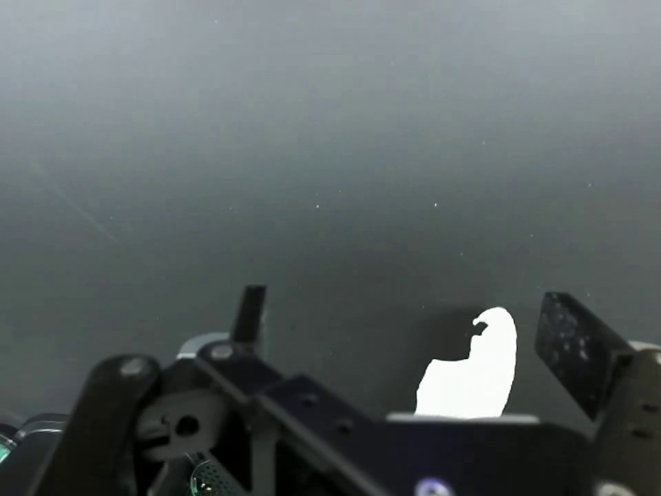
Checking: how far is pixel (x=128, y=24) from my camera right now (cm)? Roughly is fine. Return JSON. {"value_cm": 50}
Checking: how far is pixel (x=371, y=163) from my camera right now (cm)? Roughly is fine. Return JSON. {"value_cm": 51}
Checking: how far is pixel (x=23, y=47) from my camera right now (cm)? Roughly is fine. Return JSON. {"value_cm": 51}
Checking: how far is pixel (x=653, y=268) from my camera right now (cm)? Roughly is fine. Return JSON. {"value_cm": 52}
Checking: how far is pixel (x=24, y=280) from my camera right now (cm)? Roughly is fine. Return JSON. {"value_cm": 60}
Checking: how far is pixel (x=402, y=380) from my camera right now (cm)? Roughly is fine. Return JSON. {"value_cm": 59}
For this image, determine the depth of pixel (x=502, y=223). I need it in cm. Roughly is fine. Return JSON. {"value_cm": 52}
